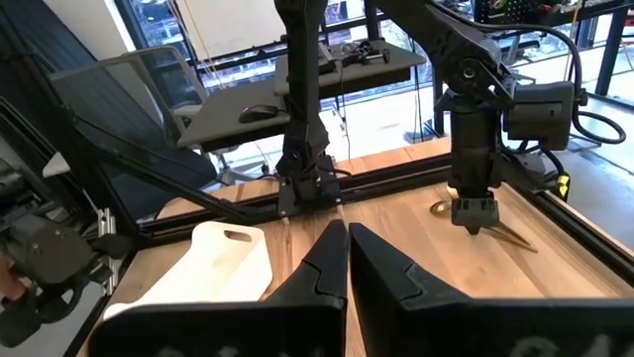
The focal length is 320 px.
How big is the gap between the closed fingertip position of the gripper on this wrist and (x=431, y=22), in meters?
0.34

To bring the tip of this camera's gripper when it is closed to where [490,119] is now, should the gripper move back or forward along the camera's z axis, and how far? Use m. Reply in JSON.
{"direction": "forward", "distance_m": 0.277}

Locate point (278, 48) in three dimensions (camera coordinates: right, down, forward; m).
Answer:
(-0.401, -1.170, 2.881)

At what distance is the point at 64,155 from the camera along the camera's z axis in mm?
524

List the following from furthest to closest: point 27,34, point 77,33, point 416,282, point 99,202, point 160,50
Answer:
1. point 77,33
2. point 27,34
3. point 160,50
4. point 99,202
5. point 416,282

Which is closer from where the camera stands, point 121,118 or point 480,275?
point 480,275

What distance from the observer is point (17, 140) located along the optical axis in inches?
88.76

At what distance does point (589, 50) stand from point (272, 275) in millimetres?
4234

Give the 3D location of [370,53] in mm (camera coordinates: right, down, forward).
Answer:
(152, -399, 1022)

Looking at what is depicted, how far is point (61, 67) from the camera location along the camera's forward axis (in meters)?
2.35

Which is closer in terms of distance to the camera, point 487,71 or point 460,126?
point 487,71

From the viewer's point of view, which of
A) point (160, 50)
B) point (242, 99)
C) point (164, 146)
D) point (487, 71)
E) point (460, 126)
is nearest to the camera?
point (487, 71)

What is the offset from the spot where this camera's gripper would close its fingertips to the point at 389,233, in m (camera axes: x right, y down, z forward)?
(0.100, 0.074, 0.428)

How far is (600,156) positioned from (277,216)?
2307 millimetres

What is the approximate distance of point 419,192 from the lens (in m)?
0.62

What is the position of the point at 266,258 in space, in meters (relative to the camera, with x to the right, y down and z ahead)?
(-0.084, 0.119, 0.477)

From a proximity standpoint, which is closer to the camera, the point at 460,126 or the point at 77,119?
the point at 460,126

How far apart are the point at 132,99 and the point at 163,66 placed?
0.28 meters

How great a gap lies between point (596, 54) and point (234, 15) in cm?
354.2

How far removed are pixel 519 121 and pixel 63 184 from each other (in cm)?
322.2

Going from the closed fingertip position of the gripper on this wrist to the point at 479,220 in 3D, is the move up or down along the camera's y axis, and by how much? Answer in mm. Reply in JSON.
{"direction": "down", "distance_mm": 37}

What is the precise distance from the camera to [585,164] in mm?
1969

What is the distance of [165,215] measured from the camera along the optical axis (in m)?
0.72

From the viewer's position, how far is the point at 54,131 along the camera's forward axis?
0.51 metres

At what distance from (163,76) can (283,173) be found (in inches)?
64.24

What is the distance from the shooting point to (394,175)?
26.39 inches

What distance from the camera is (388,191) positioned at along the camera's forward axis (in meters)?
0.63
